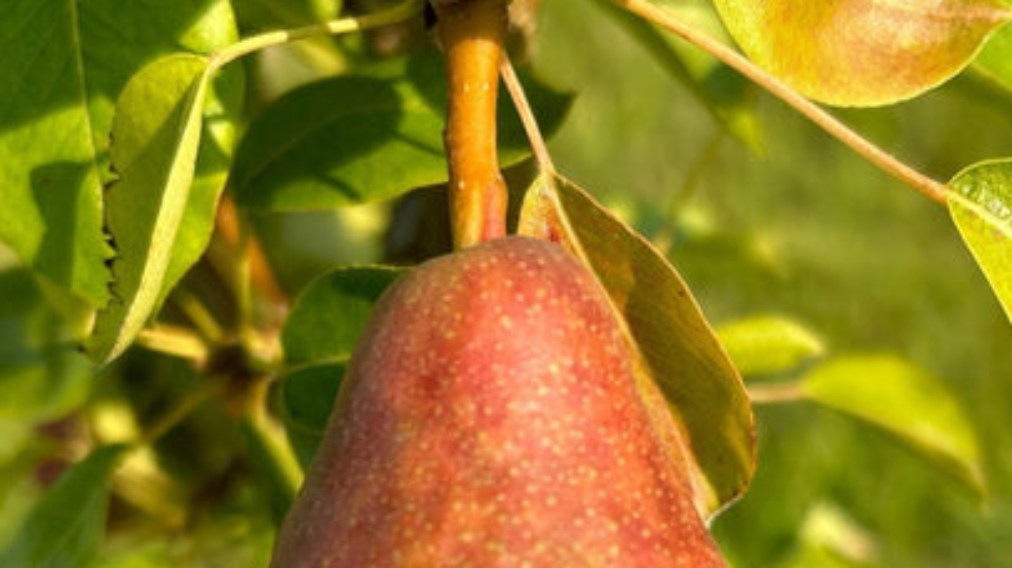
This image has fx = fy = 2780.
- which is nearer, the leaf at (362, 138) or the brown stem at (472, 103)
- The brown stem
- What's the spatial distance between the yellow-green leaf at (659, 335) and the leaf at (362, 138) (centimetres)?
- Approx. 6.7 cm
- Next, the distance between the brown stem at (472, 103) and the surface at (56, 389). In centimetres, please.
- Approx. 19.7 cm
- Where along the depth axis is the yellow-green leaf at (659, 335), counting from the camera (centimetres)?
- Approx. 36.2 cm
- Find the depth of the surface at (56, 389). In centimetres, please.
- Approx. 51.7 cm
